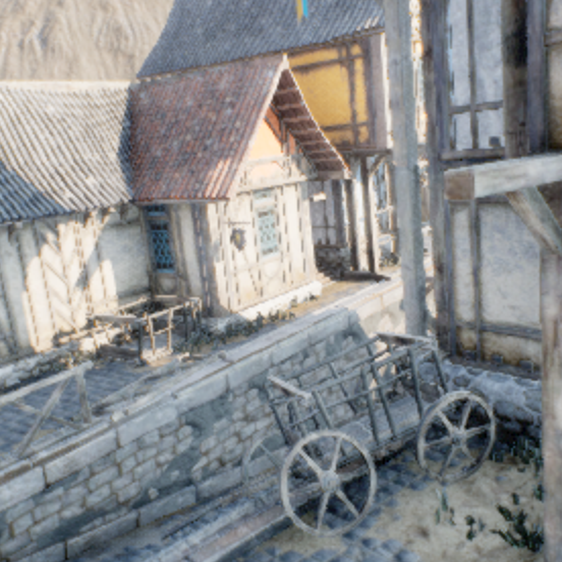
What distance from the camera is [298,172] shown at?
17775 mm

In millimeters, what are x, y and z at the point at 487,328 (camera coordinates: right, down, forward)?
(2914, 681, 9022)

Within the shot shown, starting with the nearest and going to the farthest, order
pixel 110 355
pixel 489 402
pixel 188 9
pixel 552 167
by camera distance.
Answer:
pixel 552 167
pixel 489 402
pixel 110 355
pixel 188 9

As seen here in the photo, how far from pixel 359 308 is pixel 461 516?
32.1 ft

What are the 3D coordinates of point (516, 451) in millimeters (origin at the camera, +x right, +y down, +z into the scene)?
(3169, 2292, 8580)

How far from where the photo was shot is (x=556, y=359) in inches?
214

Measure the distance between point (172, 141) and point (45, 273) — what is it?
4.54 meters

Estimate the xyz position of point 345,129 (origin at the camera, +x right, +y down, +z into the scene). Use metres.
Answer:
(1.87, -4.33, 18.73)

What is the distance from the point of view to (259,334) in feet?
51.1

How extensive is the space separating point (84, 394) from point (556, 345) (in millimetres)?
7832

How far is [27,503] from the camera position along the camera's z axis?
995 centimetres

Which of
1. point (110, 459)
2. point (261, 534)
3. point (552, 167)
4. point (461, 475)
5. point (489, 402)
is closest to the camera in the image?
point (552, 167)

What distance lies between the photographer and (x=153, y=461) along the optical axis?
39.0 feet

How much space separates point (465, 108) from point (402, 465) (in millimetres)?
4851

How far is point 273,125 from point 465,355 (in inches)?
374

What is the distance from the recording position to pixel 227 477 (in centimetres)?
1328

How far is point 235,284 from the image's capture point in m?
16.3

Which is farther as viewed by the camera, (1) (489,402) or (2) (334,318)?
(2) (334,318)

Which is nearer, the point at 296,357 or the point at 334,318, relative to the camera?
the point at 296,357

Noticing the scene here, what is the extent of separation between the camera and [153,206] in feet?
53.8

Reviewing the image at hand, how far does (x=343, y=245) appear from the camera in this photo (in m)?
20.4

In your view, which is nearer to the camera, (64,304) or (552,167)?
(552,167)

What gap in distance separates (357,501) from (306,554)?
1.16m
